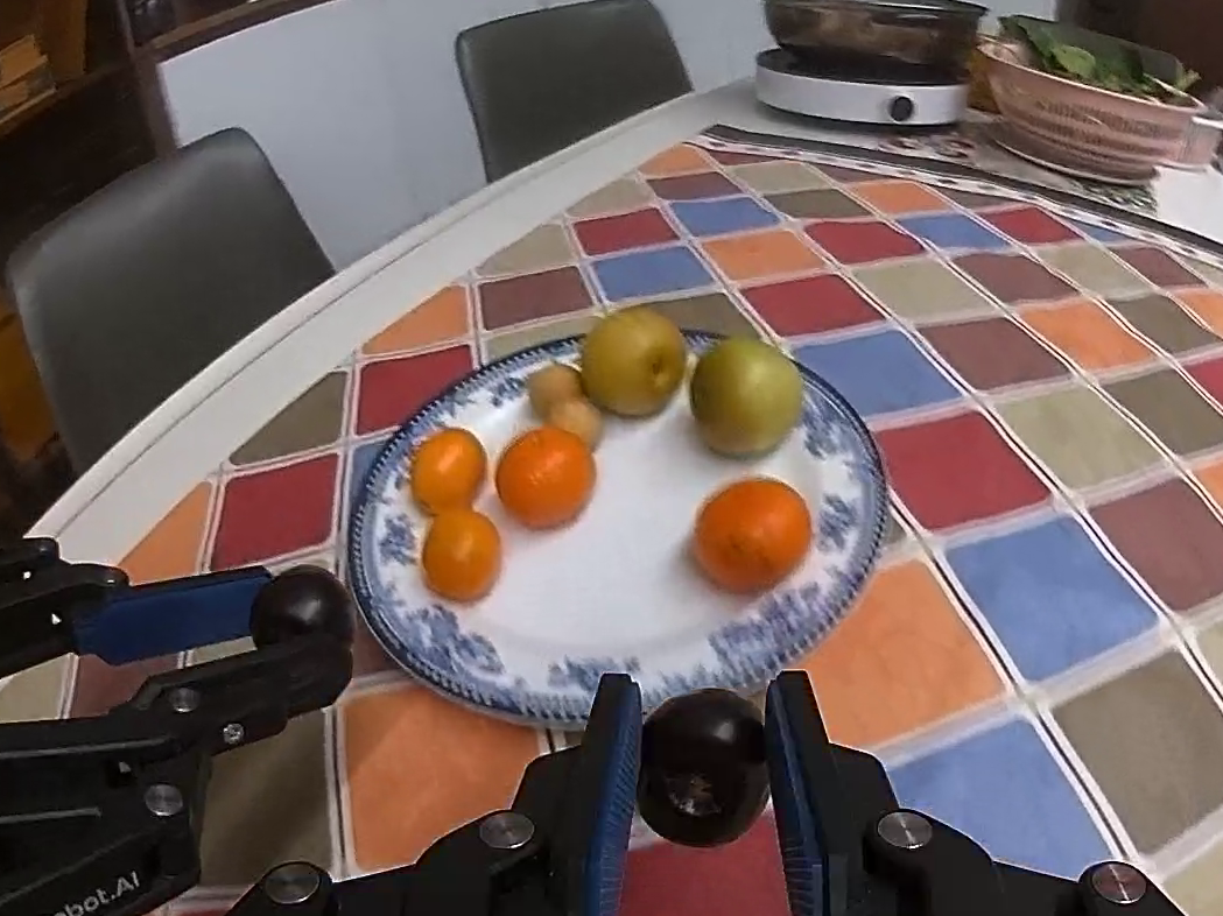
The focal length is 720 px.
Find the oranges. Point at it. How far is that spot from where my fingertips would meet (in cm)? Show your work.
Where the fingertips would meet: at (709, 699), depth ≈ 12.9 cm
Oranges: at (753, 534), depth ≈ 23.9 cm
Forward = object depth - fingertip depth = 23.9 - 12.9 = 11.0 cm
Right of the fingertips ≈ 1.6 cm
Down from the fingertips ≈ -2.6 cm
Straight-line distance = √(forward² + right² + down²) = √(11.0² + 1.6² + (-2.6)²) = 11.4 cm
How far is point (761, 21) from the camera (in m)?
1.75
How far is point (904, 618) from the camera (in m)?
0.25
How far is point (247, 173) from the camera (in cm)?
67.7
